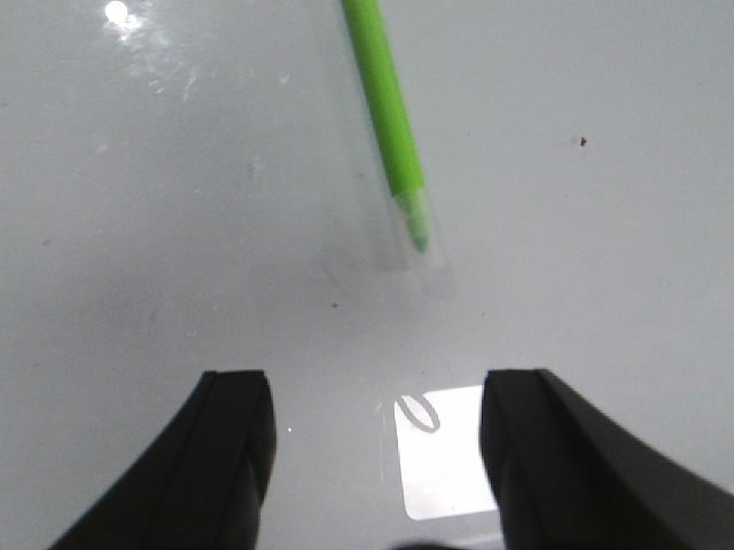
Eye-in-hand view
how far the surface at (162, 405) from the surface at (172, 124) Approx. 12.4 centimeters
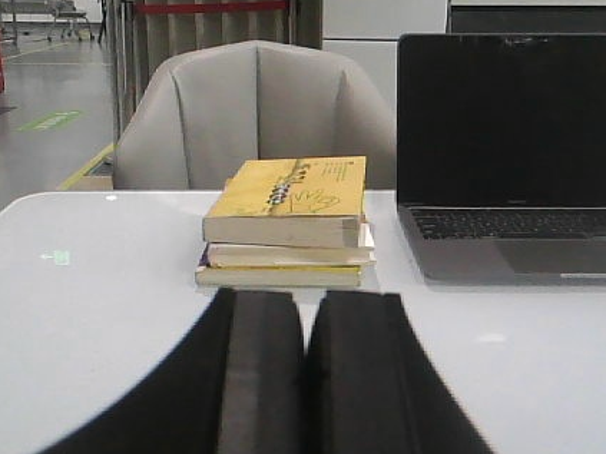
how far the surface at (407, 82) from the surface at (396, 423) Approx. 77.0 centimeters
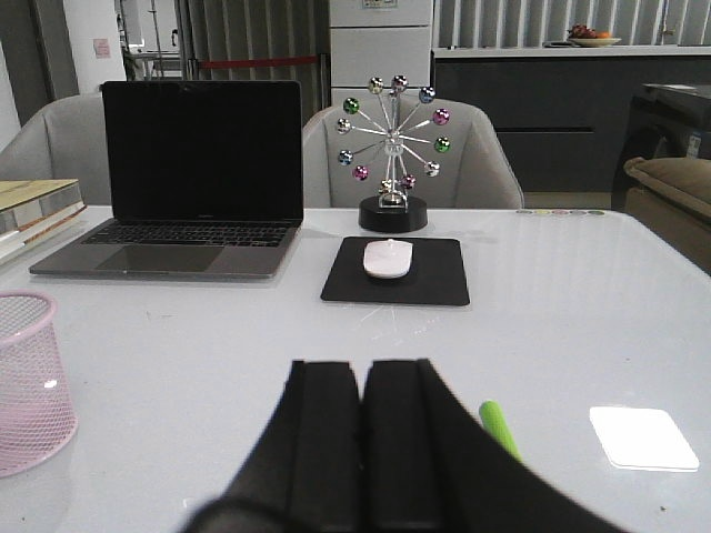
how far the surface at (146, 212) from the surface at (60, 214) Approx. 11.7 centimeters
